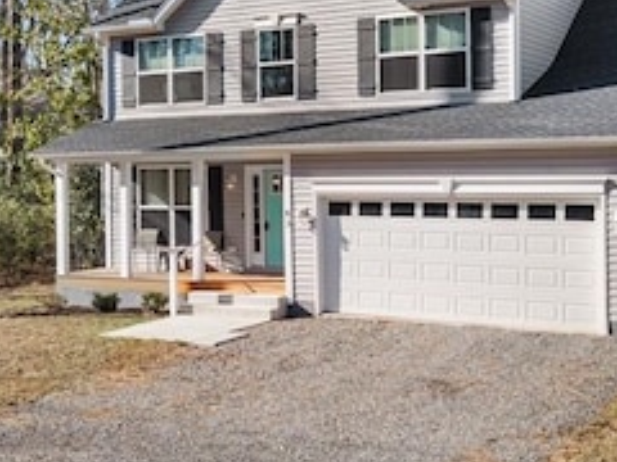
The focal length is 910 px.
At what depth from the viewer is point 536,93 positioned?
13298 mm

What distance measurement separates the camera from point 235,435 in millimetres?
7539

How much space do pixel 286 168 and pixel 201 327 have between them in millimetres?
2595

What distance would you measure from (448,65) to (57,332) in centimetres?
688

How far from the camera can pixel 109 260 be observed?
51.0ft

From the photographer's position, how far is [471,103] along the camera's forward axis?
44.0 feet

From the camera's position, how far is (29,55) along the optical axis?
2221 cm

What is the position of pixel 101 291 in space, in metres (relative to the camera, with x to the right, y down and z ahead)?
(-3.29, 0.95, 14.22)

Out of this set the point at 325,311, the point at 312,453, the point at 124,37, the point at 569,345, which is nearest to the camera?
the point at 312,453

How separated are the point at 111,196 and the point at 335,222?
185 inches

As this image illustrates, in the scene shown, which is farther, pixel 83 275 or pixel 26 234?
pixel 26 234

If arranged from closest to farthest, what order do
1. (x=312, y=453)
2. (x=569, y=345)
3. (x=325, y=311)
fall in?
(x=312, y=453) → (x=569, y=345) → (x=325, y=311)

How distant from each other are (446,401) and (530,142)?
13.0 feet

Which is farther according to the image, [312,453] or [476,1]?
[476,1]

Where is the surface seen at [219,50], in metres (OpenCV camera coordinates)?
(-1.53, -3.12, 15.31)

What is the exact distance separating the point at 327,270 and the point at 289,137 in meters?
1.98

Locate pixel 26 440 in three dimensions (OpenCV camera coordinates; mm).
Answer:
(-2289, 1691, 7306)

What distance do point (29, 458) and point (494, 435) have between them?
12.1 feet

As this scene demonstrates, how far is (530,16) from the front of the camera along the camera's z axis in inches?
536

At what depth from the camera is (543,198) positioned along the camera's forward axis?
1154cm

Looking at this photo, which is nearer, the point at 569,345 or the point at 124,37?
the point at 569,345

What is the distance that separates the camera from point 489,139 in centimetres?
1141

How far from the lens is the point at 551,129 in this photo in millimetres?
11350
